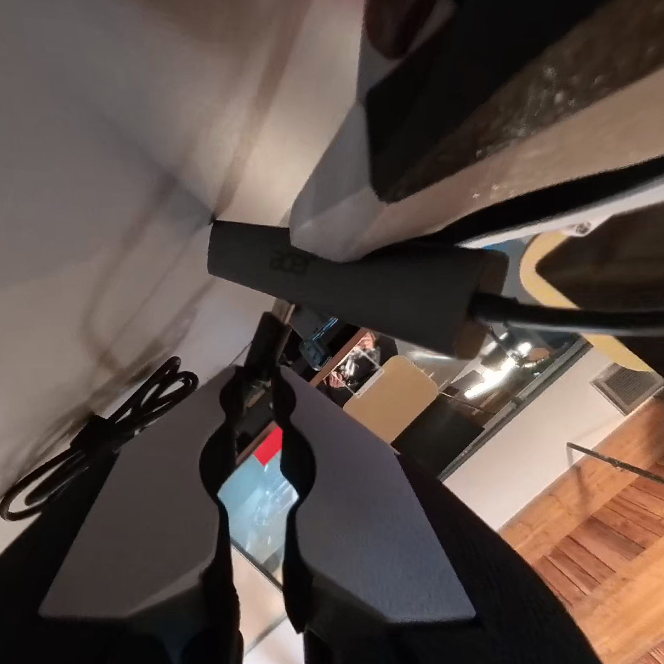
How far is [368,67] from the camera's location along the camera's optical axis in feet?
0.270

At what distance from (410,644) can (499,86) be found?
2.52 inches

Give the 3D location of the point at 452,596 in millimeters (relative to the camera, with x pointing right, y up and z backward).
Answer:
(18, -40, -65)

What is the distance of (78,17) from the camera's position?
7.5 cm

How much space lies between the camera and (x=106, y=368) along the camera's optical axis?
189 millimetres

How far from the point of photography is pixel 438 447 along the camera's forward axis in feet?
5.559

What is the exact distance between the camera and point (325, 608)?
6.4 cm

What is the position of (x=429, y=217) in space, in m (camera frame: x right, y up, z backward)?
(0.014, 0.017, -0.077)

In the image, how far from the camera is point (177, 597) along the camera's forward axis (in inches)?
2.29

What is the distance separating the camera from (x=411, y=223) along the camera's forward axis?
0.081 meters

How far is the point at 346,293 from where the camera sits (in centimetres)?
11.3

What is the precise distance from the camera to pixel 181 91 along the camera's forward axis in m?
0.109

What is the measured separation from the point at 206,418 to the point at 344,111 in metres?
0.170

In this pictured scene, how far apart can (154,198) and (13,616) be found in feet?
0.364

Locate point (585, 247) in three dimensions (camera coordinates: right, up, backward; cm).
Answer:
(24.1, 7.4, -50.3)
